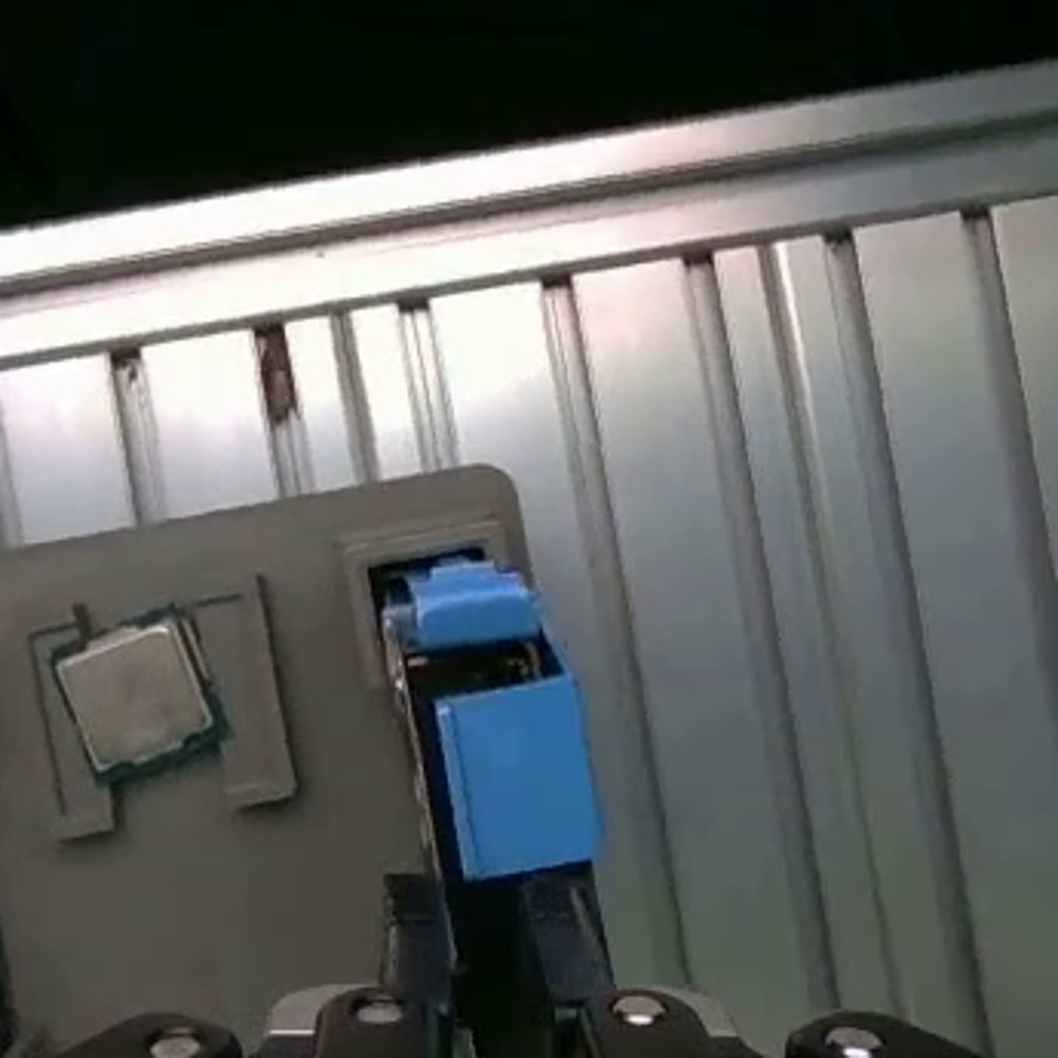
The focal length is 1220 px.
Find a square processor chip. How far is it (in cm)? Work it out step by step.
Location: (136, 700)
Endpoints: (114, 631), (164, 757)
Size in pixels = sqrt((164 - 114)^2 + (757 - 631)^2) = 136 px
Real size: about 3.4 cm
Depth = focal length * real size / size in pixels = 1220 * 3.4 / 136 = 30.5 cm
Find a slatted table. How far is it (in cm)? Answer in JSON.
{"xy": [915, 565], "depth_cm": 33.3}
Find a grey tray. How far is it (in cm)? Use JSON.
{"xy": [207, 584], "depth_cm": 31.7}
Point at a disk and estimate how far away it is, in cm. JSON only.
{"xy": [513, 749], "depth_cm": 17.1}
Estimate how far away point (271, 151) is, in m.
1.11
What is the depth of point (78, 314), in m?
0.33
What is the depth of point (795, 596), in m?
0.33
